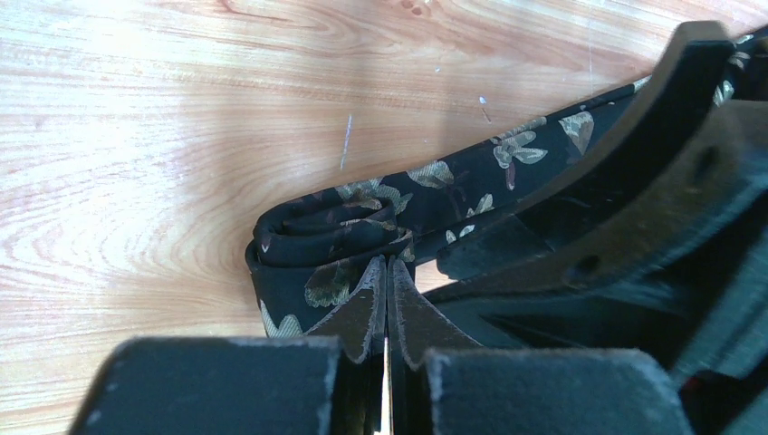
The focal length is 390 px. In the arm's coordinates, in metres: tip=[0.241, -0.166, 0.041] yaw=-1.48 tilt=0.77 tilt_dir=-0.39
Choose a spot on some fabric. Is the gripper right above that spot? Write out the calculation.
Fabric: pixel (401, 213)
Spot straight below the gripper: (356, 243)
Gap right in the image ≈ 0.015 m
Gap up in the image ≈ 0.016 m
Image right, in the arm's axes = (cos(yaw), sin(yaw)) = (cos(-1.48), sin(-1.48)) = (0.091, -0.996)
Image up, in the arm's axes = (-sin(yaw), cos(yaw)) = (0.996, 0.091)
Move = gap right × image right + gap up × image up = 0.015 × (0.091, -0.996) + 0.016 × (0.996, 0.091) = (0.017, -0.013) m
New position = tip + move = (0.241, -0.166) + (0.017, -0.013) = (0.258, -0.179) m
Length of the move = √(0.017² + (-0.013)²) = 0.021 m
Lined up (within 0.02 m)? 0.021 ≥ 0.02, so no
